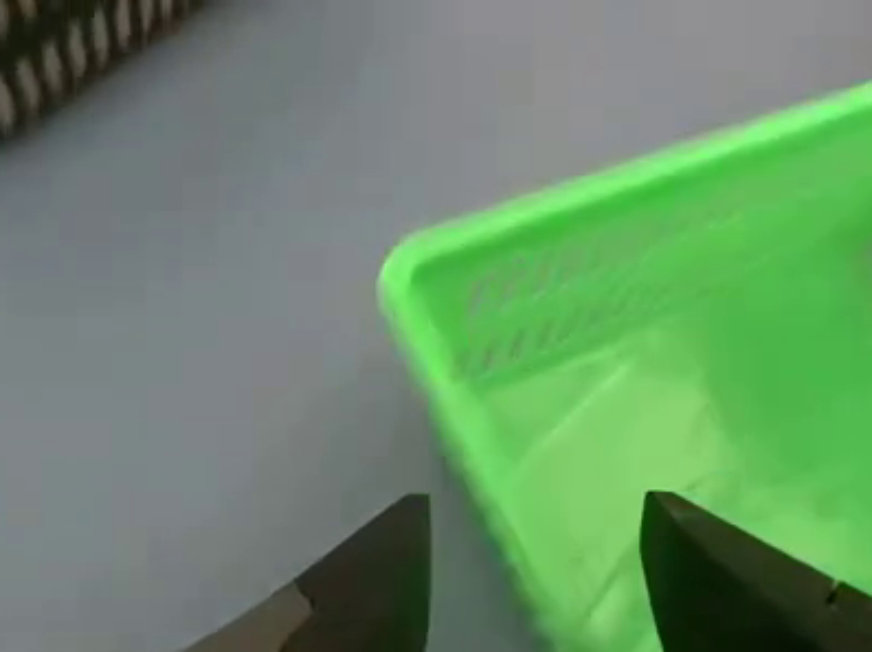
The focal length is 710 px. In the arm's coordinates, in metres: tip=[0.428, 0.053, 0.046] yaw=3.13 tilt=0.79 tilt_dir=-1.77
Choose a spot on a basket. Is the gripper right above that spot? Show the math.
Basket: at (811, 326)
Spot straight below the gripper: (470, 579)
Offset right in the picture ≈ 0.092 m
Offset up in the picture ≈ 0.068 m
Picture right, in the arm's axes = (cos(yaw), sin(yaw)) = (cos(3.13), sin(3.13)) = (-1.000, 0.012)
Picture up, in the arm's axes = (-sin(yaw), cos(yaw)) = (-0.012, -1.000)
Move = offset right × picture right + offset up × picture up = 0.092 × (-1.000, 0.012) + 0.068 × (-0.012, -1.000) = (-0.093, -0.067) m
New position = tip + move = (0.428, 0.053) + (-0.093, -0.067) = (0.335, -0.014) m
Length of the move = √((-0.093)² + (-0.067)²) = 0.115 m
Lined up (within 0.02 m)? 0.115 ≥ 0.02, so no
